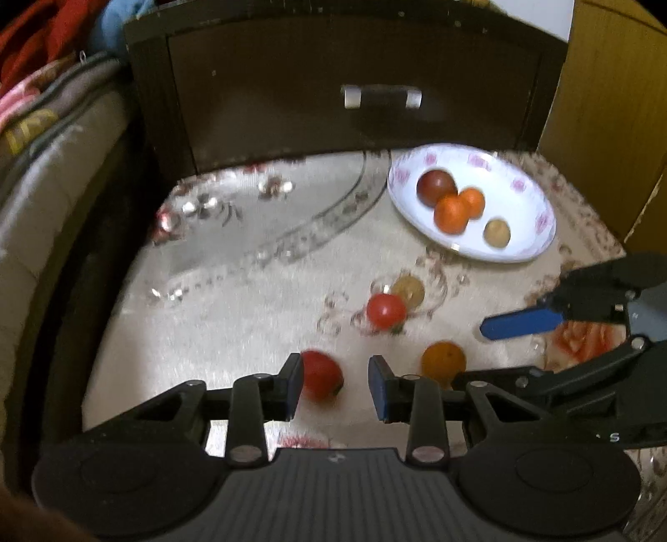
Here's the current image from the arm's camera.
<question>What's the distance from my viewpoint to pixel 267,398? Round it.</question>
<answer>Approx. 10 cm</answer>
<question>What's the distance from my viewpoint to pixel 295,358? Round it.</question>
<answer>Approx. 14 cm</answer>
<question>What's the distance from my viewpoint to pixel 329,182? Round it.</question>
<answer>Approx. 33 cm</answer>
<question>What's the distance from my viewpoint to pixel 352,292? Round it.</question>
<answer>Approx. 25 cm</answer>
